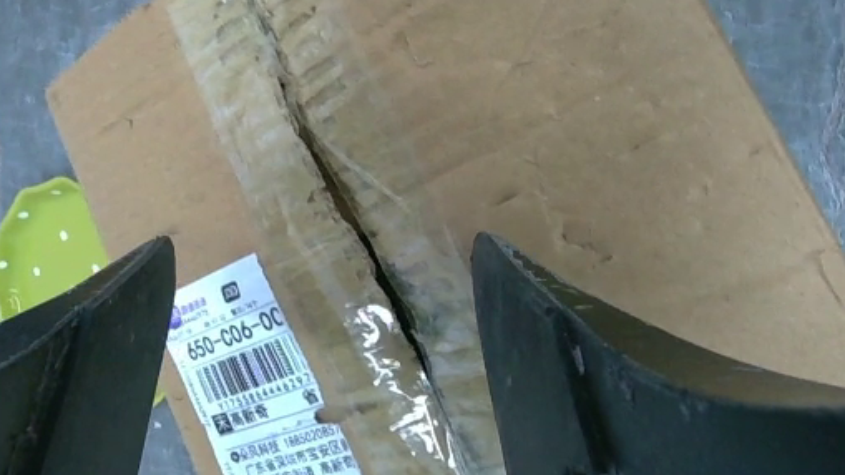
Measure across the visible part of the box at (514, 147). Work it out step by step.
Physical size ≈ 12.3 cm
Edges: (274, 288), (718, 28)
Size in pixels = √((718 - 274)² + (288 - 28)²) = 515 px
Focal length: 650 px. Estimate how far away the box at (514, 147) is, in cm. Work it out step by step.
Distance from the camera = focal length · physical size / size in pixels = 650 · 12.3 / 515 = 15.5 cm
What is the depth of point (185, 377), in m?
0.206
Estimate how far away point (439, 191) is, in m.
0.155
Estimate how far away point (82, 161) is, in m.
0.217
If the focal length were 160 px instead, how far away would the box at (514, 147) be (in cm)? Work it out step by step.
Distance from the camera = focal length · physical size / size in pixels = 160 · 12.3 / 515 = 3.8 cm
